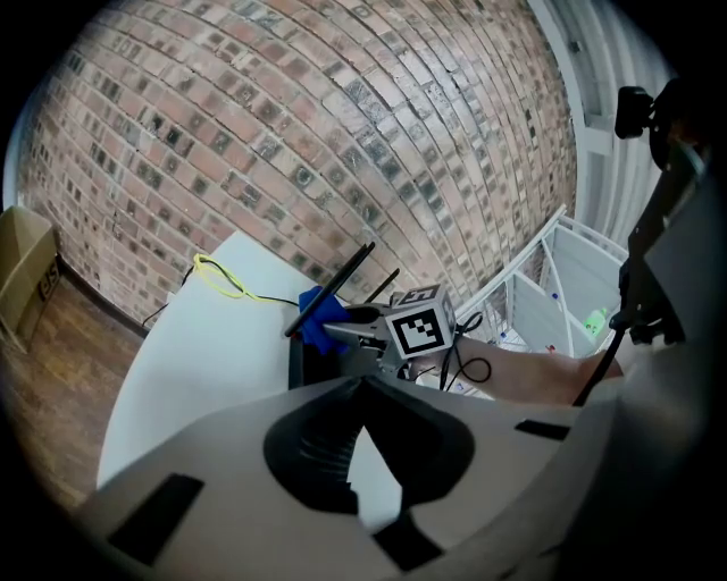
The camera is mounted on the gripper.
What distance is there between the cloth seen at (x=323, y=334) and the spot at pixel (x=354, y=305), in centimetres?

roughly 8.0 centimeters

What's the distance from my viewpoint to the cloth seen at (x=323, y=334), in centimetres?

Depth: 28.1 centimeters.

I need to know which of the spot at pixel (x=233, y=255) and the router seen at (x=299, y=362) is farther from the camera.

The spot at pixel (x=233, y=255) is deeper.

